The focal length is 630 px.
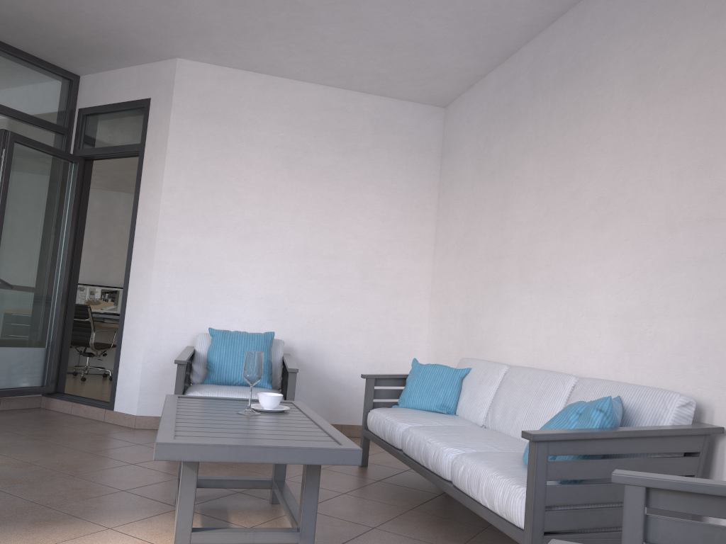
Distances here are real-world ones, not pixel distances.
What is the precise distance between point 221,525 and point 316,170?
3.18 m

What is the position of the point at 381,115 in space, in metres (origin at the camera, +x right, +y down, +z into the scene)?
(0.16, -1.35, 5.41)

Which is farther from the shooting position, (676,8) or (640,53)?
(640,53)

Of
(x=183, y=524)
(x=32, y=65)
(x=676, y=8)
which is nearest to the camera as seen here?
(x=183, y=524)

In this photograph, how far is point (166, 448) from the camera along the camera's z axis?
2067 millimetres

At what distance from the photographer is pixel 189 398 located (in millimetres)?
3225

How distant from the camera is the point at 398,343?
5.33 m

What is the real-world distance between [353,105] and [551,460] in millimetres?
3865

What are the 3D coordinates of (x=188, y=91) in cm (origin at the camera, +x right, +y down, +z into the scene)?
(-138, -143, 499)

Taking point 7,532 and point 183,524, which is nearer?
point 183,524

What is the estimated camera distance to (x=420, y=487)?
369 cm

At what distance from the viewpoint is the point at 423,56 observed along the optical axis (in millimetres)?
4570

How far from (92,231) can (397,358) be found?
594 centimetres

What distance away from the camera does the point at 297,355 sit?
16.7 feet

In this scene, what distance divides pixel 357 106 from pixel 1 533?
159 inches

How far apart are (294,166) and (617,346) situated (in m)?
3.05

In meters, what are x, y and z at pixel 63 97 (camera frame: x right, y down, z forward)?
(-2.60, -1.52, 5.46)

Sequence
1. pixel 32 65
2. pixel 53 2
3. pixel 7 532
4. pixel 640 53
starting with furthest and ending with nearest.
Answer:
1. pixel 32 65
2. pixel 53 2
3. pixel 640 53
4. pixel 7 532

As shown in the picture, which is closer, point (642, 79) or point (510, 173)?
point (642, 79)

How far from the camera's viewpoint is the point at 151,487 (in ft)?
10.5

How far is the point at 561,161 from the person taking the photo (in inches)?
145

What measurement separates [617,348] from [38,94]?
4895 millimetres

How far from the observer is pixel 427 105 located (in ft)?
18.1
